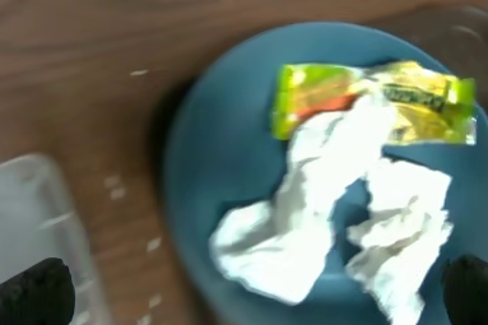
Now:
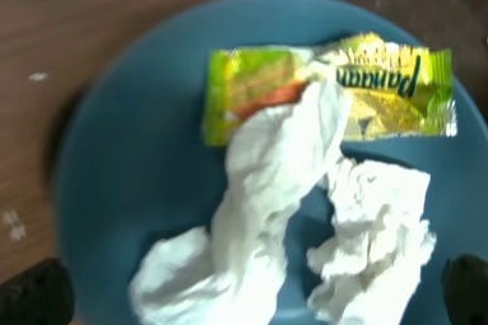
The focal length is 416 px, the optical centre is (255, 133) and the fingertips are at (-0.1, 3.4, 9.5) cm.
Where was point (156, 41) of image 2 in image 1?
[239, 55]
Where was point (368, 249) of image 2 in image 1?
[398, 228]
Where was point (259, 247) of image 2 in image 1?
[311, 219]
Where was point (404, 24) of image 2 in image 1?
[437, 55]
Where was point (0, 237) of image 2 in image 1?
[105, 195]
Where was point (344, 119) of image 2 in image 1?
[385, 126]
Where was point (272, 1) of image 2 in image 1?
[333, 29]
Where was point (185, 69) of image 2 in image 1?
[259, 77]
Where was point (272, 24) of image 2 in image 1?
[332, 48]
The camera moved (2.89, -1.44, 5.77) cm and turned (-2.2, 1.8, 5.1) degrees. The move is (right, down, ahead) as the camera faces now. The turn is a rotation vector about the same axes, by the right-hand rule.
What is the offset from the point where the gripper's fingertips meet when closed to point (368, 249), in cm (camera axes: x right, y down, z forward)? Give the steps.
In image 1: (398, 228)
Lens distortion: small
Corrected for the turn = (398, 228) rotated by (2.2, -1.8, -5.1) degrees = (390, 198)
Disparity in y = 198 - 249 = -51 px
Pixels from centre = 198 - 133 = 65 px
Depth = (focal length * move down - pixels from centre * move ahead) / disparity = (416 * (-1.44) - 65 * 5.77) / (-51) = (-599.04 - 375.05) / (-51) = -974.09 / (-51) = 19.1 cm
Right of the camera = (x - centre x) * depth / focal length = (368 - 255) * 19.1 / 416 = 5.2 cm
Down from the camera = (y - centre y) * depth / focal length = (249 - 133) * 19.1 / 416 = 5.3 cm
From the fingertips = (right, down, depth) - fingertips = (5.2, 5.3, 19.1) - (-0.1, 3.4, 9.5) = (5.3, 1.9, 9.6) cm
Would the fingertips close on that exact spot? no
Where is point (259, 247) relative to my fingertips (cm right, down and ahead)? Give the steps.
In image 1: (311, 219)
Lens distortion: small
Corrected for the turn = (311, 219) rotated by (2.2, -1.8, -5.1) degrees = (304, 198)
Disparity in y = 198 - 247 = -49 px
Pixels from centre = 198 - 133 = 65 px
Depth = (focal length * move down - pixels from centre * move ahead) / disparity = (416 * (-1.44) - 65 * 5.77) / (-49) = (-599.04 - 375.05) / (-49) = -974.09 / (-49) = 19.9 cm
Right of the camera = (x - centre x) * depth / focal length = (259 - 255) * 19.9 / 416 = 0.2 cm
Down from the camera = (y - centre y) * depth / focal length = (247 - 133) * 19.9 / 416 = 5.5 cm
From the fingertips = (right, down, depth) - fingertips = (0.2, 5.5, 19.9) - (-0.1, 3.4, 9.5) = (0.3, 2.1, 10.4) cm
Would the fingertips close on that exact spot? no
